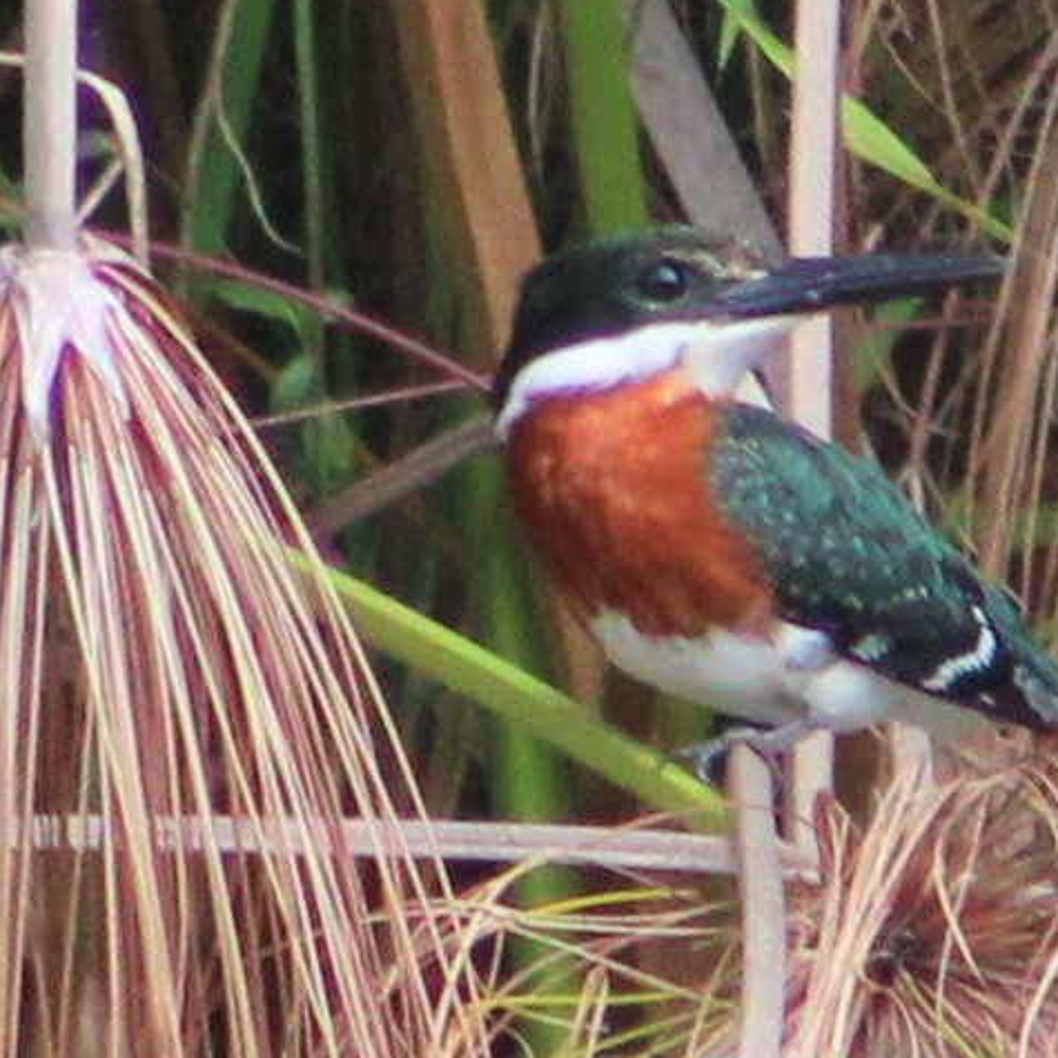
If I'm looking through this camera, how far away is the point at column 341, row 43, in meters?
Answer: roughly 1.34 meters
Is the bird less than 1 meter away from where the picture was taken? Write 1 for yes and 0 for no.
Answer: 0
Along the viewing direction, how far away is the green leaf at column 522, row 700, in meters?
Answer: roughly 1.11 meters
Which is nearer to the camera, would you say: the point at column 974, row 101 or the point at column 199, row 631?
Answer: the point at column 199, row 631
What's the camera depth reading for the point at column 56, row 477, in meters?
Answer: roughly 0.95 meters
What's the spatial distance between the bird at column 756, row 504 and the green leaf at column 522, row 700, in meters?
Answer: roughly 0.30 meters
